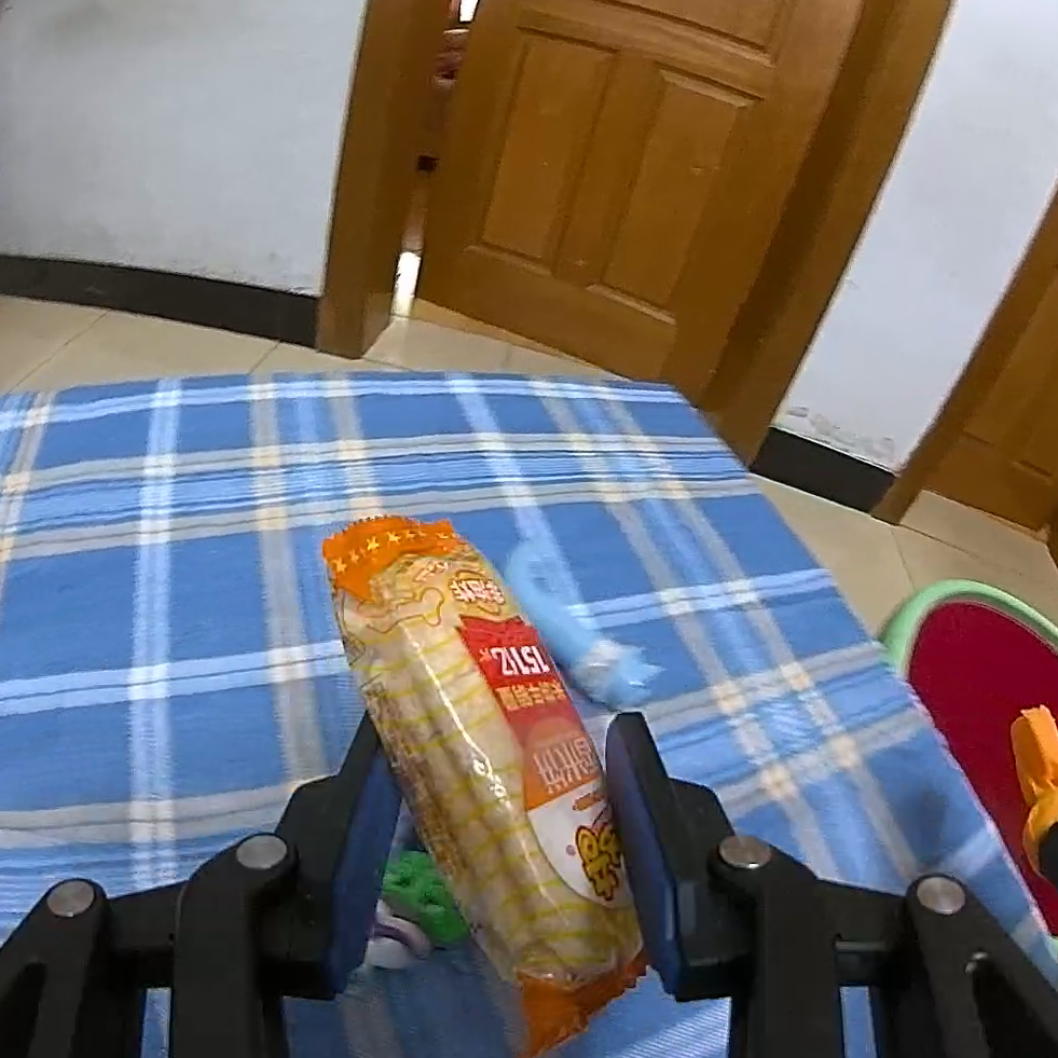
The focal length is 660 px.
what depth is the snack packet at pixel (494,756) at 9.5 cm
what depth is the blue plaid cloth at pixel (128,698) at 17.5 cm
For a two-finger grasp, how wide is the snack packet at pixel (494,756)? 3.1 cm
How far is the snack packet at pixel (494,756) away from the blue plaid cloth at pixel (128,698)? 14.0 cm
